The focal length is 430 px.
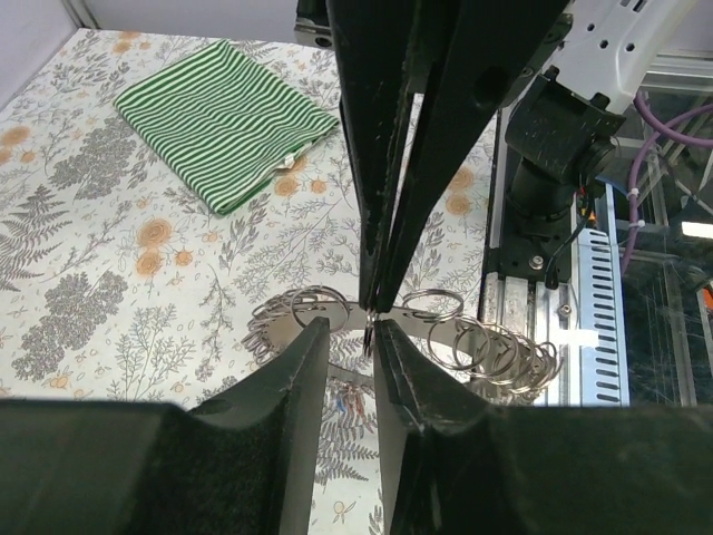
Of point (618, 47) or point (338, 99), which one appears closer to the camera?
point (618, 47)

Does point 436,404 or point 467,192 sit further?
point 467,192

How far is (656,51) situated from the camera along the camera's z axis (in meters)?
0.323

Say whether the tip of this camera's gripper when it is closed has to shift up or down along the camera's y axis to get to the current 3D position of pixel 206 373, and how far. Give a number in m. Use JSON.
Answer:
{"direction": "down", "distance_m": 0.076}

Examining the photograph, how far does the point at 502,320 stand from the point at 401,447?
1.234 feet

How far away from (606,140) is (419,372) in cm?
35.0

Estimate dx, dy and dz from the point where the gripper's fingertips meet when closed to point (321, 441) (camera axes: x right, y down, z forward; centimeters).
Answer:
(-2.9, 12.6, 22.1)

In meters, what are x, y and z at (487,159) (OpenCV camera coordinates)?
(0.155, -0.137, 0.521)

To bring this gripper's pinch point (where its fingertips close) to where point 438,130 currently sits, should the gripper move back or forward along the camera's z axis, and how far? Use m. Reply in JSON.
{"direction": "back", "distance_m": 0.048}

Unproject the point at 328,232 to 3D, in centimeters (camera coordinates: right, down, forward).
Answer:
(-3.5, -4.5, 48.1)

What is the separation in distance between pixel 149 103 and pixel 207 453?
2.207ft

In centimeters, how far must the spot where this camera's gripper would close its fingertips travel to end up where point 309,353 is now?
4.4

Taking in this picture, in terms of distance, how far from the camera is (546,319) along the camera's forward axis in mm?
413

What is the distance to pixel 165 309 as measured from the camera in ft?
1.455

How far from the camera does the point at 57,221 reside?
1.684 feet

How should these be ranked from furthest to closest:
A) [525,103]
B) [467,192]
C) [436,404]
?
[467,192]
[525,103]
[436,404]

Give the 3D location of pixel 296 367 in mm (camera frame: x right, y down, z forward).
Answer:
(-14, 21, 97)

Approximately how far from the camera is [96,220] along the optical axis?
51.0 cm

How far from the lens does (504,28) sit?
0.083m

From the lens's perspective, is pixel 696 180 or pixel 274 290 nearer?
pixel 274 290

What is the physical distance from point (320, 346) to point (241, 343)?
0.320 metres

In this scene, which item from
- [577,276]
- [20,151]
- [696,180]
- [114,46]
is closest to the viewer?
[577,276]

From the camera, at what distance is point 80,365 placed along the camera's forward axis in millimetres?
418

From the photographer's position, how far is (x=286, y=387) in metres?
0.085

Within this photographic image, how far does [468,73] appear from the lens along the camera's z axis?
9.0 cm

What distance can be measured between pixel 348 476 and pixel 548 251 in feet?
0.951

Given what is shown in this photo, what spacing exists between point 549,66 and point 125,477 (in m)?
0.417
